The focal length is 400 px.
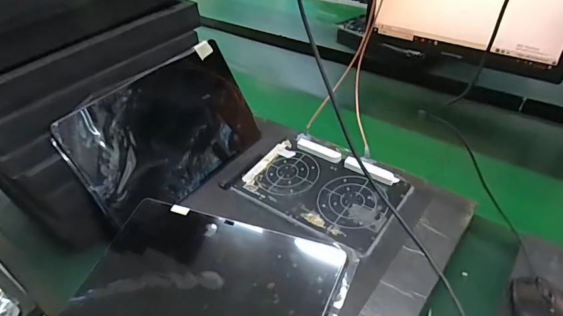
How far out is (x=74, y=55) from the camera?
473mm

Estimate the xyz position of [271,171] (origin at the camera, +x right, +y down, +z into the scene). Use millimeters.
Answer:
(-14, 19, 576)

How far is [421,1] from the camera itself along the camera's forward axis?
76.1 cm

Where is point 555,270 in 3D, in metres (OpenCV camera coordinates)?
(0.293, 0.120, 0.428)

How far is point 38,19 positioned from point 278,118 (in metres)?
0.904

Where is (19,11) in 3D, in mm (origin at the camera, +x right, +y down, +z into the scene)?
(-284, -159, 434)

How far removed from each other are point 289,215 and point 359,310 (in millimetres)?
147

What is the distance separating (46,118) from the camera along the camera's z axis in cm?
44.7

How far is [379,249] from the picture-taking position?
0.463 metres

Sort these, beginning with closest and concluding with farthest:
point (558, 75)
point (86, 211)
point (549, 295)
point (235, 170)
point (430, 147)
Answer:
point (549, 295), point (86, 211), point (235, 170), point (558, 75), point (430, 147)

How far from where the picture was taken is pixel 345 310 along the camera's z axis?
414 millimetres

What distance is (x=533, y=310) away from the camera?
370 millimetres

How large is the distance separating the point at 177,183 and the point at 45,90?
0.195 metres

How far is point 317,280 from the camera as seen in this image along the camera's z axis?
31.1 centimetres

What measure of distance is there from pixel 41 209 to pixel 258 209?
27.0 cm

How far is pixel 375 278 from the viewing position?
1.443 feet

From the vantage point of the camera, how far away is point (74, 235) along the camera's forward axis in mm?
520

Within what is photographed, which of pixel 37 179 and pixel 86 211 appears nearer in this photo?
pixel 37 179

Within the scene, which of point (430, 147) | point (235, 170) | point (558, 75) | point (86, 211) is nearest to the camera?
point (86, 211)

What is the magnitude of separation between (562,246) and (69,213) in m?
0.590

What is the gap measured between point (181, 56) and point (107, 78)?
0.107 m

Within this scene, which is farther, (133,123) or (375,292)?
(133,123)

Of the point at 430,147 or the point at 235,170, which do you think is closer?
the point at 235,170
